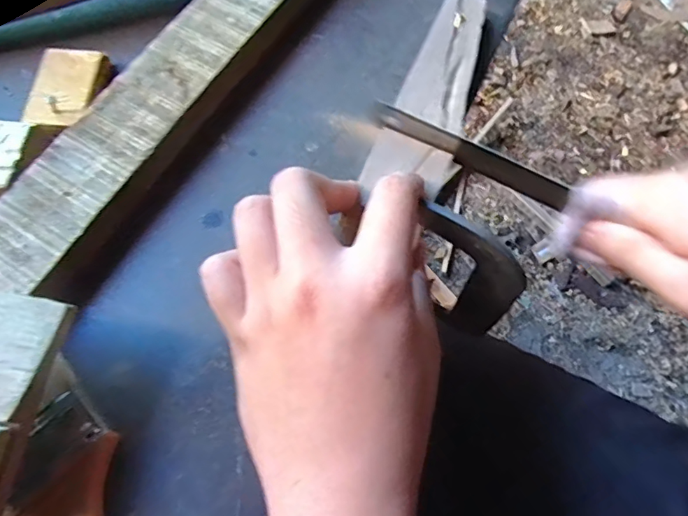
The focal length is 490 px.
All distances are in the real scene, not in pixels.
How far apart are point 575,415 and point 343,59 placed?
0.992 feet

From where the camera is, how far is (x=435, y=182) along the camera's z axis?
0.819ft

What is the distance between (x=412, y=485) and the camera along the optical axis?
0.18m

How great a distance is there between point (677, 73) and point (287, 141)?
1.44 meters

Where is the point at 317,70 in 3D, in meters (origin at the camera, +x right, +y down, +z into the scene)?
(-0.015, -0.110, 0.290)

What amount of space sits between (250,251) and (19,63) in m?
0.21

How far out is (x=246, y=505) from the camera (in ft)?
0.68

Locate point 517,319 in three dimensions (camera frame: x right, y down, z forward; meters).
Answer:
(0.353, 0.126, 1.003)

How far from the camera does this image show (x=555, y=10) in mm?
1372

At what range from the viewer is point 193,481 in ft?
0.68

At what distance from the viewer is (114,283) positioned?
0.794ft

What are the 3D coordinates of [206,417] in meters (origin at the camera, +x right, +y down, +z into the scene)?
(-0.061, 0.071, 0.219)

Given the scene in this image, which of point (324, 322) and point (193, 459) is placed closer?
point (324, 322)

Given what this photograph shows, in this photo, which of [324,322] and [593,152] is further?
[593,152]

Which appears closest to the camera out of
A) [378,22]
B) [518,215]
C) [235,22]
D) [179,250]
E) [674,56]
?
[179,250]

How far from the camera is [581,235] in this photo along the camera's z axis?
0.25 meters

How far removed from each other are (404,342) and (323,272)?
1.55 inches

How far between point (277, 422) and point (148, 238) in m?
0.12

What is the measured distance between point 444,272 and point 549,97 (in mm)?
577

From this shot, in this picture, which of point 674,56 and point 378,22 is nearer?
point 378,22

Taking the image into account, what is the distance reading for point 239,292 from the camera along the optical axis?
0.661 ft

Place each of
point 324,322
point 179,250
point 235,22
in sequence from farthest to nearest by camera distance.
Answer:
point 235,22
point 179,250
point 324,322

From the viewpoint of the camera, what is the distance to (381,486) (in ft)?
0.57
